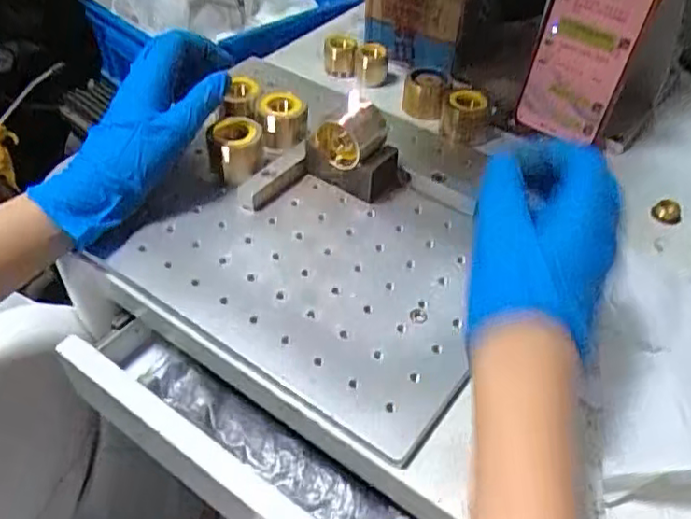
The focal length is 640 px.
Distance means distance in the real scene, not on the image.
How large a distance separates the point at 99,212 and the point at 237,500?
205 millimetres

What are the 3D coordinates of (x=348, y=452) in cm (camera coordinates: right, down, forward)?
(0.2, 10.5, 34.5)

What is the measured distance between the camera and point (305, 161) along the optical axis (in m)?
0.474

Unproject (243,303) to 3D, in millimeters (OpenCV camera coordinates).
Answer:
(-64, 28, 397)

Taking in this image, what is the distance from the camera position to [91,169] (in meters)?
0.428

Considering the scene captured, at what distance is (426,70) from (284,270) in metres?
0.262

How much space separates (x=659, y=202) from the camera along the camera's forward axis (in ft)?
1.600

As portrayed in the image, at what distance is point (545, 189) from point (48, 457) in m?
0.437

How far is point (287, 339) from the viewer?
1.240 ft

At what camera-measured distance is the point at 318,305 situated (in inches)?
15.69

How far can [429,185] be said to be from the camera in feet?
1.544

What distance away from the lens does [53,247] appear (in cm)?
42.1

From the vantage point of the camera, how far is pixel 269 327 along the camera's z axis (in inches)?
15.11

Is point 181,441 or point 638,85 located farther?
point 638,85

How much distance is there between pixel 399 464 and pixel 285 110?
284 mm

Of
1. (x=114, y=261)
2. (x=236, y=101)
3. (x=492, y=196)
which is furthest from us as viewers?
(x=236, y=101)

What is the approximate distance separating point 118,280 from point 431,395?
0.214 meters

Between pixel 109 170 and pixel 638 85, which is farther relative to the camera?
pixel 638 85

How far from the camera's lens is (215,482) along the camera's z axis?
0.362m

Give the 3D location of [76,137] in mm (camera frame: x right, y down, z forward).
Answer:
(-422, -191, 996)

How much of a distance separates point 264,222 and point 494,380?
23.6 cm

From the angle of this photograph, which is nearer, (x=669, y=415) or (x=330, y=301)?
(x=669, y=415)

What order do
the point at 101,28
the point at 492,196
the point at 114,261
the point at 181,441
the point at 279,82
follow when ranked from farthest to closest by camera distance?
the point at 101,28
the point at 279,82
the point at 114,261
the point at 181,441
the point at 492,196
